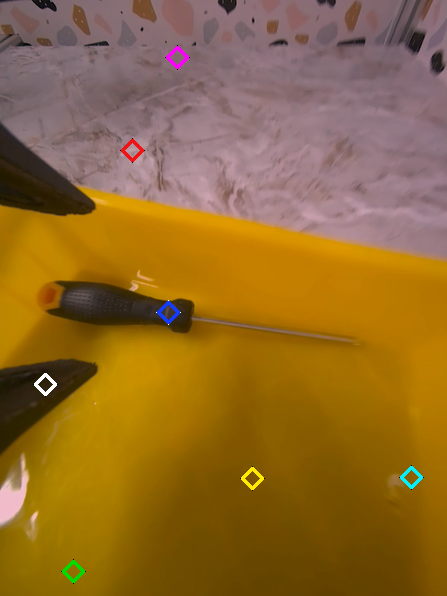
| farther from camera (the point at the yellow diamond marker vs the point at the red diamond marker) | point at the red diamond marker |
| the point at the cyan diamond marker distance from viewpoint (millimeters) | 124 |
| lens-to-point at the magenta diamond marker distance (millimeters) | 421 |
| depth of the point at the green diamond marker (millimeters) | 111 |
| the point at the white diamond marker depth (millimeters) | 73 |
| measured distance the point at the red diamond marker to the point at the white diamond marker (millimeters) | 279 |
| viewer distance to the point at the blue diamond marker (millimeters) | 146 |
